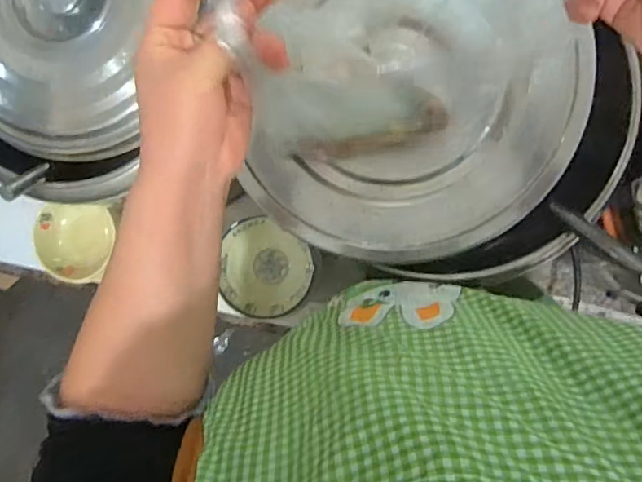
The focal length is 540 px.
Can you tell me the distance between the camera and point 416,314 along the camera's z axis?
36.6 centimetres

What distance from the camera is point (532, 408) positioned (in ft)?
0.88

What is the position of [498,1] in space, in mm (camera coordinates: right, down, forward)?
(173, -237, 550)

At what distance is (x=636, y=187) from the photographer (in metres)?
0.62

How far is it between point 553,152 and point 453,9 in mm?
173

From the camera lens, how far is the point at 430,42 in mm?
557

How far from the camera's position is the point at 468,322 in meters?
0.35

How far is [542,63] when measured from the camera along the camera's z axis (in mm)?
546

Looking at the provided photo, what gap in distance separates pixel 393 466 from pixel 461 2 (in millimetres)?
472

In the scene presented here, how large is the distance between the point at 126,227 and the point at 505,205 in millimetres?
380

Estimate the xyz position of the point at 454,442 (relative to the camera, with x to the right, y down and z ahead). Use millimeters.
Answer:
(53, 82, 227)

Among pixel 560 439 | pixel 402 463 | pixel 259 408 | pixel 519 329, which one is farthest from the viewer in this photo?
pixel 519 329

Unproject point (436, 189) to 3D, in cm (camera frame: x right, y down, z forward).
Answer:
(11.6, -5.2, 56.4)

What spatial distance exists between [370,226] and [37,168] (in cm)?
39.3

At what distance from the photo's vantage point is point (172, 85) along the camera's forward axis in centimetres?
31.3

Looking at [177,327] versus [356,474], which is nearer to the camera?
[356,474]

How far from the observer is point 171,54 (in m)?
0.32

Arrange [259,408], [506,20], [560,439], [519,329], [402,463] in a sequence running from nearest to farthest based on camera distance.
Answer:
[402,463] < [560,439] < [259,408] < [519,329] < [506,20]

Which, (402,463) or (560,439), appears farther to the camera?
(560,439)

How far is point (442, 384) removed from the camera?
0.28m

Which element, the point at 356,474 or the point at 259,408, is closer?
the point at 356,474

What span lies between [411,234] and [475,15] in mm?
225

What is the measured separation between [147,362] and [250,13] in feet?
0.74
